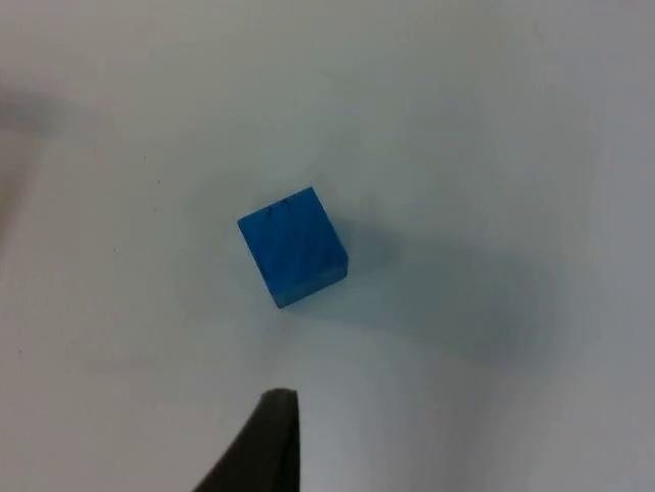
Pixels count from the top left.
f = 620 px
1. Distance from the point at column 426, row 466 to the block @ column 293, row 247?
About 14.7 cm.
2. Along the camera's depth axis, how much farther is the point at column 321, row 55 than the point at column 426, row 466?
About 8.6 cm.
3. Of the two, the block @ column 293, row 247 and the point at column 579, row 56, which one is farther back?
The point at column 579, row 56.
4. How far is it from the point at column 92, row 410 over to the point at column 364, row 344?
About 16.5 cm.
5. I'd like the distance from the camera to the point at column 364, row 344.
About 37.9 cm.
